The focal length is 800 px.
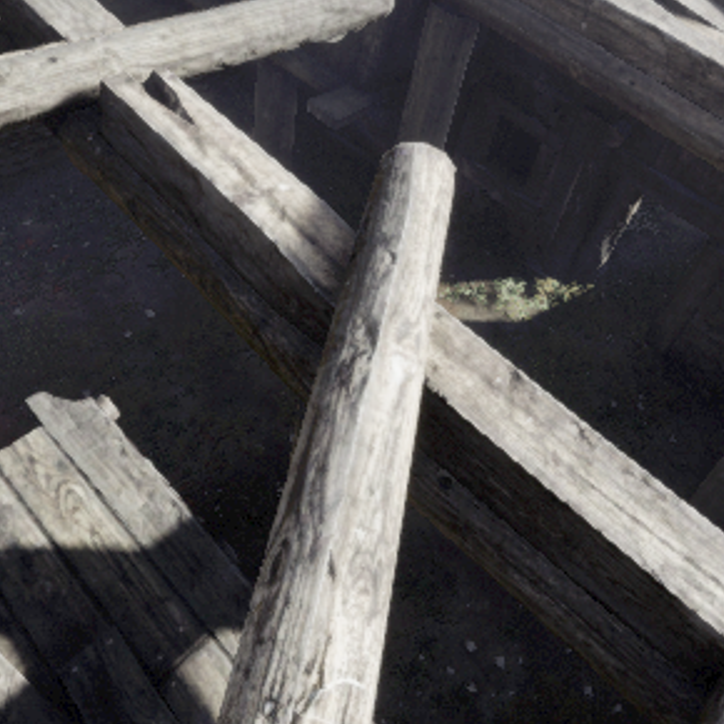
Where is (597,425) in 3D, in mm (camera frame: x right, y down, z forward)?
(3058, 755, 10496)

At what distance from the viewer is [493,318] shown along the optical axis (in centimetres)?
1119

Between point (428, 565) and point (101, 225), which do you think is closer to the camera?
point (428, 565)

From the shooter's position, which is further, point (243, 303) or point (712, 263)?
point (712, 263)

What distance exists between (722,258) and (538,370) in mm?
2738

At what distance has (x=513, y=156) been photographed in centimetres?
1126

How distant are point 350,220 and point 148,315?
324 centimetres

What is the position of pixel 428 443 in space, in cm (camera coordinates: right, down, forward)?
(32, 34, 384)

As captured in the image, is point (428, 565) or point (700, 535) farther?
point (428, 565)

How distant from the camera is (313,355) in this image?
4.16 meters

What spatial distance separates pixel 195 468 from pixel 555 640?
13.9 feet

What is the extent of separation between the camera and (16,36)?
505 cm

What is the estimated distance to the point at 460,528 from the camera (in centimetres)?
391

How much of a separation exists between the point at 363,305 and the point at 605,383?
822 centimetres

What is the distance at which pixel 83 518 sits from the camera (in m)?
6.26

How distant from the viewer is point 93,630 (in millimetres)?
5854

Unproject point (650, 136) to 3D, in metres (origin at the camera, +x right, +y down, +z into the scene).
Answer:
(3.63, -2.83, 9.46)

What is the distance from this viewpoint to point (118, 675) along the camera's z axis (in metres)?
5.61

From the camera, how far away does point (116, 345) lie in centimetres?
1009

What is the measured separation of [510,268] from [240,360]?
4.19 meters

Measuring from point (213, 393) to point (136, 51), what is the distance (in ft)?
18.8

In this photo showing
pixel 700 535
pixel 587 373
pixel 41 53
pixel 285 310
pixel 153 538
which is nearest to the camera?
pixel 700 535

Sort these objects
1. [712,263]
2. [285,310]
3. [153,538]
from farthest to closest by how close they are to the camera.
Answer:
[712,263] > [153,538] > [285,310]
